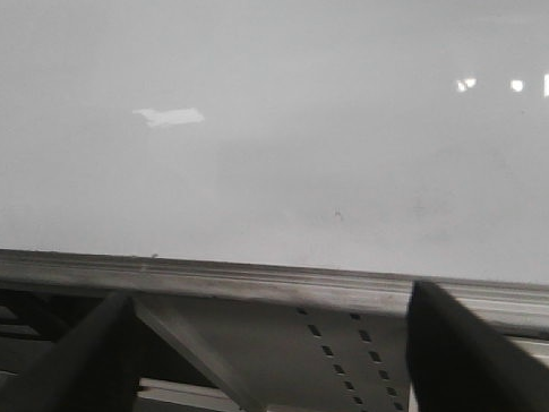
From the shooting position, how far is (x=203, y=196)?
0.915 ft

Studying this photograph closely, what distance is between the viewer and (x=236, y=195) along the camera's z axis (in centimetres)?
27.2

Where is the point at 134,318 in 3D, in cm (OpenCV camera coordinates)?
(-2.7, 2.2, 11.0)

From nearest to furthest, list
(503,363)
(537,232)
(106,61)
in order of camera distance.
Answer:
(503,363) → (537,232) → (106,61)

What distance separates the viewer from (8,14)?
294mm

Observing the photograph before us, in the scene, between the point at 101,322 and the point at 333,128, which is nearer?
the point at 101,322

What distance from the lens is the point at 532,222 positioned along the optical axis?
8.76 inches

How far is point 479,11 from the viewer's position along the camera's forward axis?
0.208 metres

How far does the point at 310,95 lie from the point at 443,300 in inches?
6.04

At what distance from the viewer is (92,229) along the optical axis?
1.027ft

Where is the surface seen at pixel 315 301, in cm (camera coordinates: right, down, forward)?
(1.9, 4.6, 26.8)

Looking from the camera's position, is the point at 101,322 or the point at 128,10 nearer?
the point at 101,322

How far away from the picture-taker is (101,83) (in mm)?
283

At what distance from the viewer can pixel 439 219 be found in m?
0.236

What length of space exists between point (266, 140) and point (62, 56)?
0.398ft

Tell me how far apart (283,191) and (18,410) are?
0.636 feet

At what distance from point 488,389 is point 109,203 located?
25.5 centimetres

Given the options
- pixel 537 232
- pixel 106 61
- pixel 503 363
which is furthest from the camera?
pixel 106 61

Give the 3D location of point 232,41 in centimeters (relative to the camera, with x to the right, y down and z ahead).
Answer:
(-1.9, -7.5, 24.9)

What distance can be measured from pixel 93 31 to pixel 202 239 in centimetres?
11.9

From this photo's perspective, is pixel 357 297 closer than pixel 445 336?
No

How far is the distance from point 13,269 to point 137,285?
91 millimetres

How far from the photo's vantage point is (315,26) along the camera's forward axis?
0.233 meters
